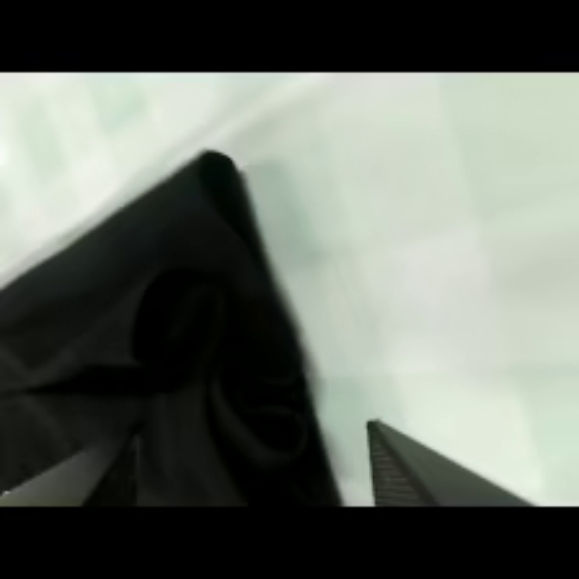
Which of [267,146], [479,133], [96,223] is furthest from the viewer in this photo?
[96,223]

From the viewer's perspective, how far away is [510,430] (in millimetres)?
177

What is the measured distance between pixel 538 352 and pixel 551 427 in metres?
0.023

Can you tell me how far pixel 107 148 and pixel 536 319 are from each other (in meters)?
0.196

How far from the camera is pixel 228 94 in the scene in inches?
8.19

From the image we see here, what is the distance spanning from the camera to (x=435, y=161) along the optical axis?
0.539 feet

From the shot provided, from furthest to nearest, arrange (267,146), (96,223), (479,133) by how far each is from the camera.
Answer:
(96,223)
(267,146)
(479,133)

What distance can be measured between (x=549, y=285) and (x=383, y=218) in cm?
5.1

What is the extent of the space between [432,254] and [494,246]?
19 millimetres

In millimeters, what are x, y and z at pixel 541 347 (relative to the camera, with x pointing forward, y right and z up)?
(161, 79, -7)

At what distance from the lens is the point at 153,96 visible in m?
0.235

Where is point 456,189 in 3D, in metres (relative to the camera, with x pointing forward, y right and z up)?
(0.163, 0.056, 0.036)

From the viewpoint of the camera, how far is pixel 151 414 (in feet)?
0.902

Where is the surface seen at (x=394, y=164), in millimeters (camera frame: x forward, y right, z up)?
(174, 42, 46)

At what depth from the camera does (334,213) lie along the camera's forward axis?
19.5 cm

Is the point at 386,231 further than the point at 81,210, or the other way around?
the point at 81,210

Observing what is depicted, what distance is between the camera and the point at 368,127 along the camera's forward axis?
17.5cm

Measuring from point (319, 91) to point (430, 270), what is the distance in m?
0.065

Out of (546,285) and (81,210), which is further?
(81,210)

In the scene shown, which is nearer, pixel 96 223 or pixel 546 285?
pixel 546 285

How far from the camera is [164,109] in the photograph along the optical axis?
234mm

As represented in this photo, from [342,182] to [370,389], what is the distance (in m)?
0.073

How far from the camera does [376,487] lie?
0.188 meters
